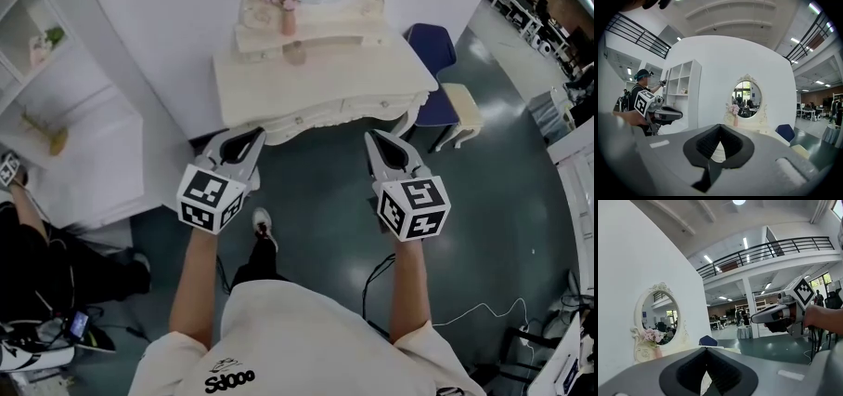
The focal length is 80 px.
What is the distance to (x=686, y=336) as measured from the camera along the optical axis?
88.0 cm

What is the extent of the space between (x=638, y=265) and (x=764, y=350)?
2.781 m

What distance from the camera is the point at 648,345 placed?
42.8 centimetres

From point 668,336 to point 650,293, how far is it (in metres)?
0.486

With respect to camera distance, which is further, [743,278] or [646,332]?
[743,278]

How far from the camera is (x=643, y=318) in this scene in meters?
0.491

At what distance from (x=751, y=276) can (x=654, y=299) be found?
3.271m

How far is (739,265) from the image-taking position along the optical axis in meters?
3.554

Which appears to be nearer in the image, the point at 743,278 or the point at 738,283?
the point at 743,278

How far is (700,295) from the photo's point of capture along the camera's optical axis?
60.85 inches

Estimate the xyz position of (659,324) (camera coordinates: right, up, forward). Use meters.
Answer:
(-0.599, -0.250, 0.631)

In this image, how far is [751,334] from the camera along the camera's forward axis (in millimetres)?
2905

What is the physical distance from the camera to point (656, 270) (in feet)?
2.350

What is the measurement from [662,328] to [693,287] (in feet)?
2.836

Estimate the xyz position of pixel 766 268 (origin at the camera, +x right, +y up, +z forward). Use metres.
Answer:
(1.747, 1.128, 2.988)

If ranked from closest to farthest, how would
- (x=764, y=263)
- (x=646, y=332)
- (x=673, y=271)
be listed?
(x=646, y=332) → (x=673, y=271) → (x=764, y=263)

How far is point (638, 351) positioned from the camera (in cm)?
34.0

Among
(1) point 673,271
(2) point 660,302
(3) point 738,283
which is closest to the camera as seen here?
(2) point 660,302

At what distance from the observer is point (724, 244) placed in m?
4.213

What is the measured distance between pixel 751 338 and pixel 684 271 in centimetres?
307.3

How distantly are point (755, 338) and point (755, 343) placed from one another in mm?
491

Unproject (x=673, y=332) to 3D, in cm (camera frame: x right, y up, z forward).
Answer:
(-52.2, -39.3, 76.6)

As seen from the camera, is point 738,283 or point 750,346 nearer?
point 750,346
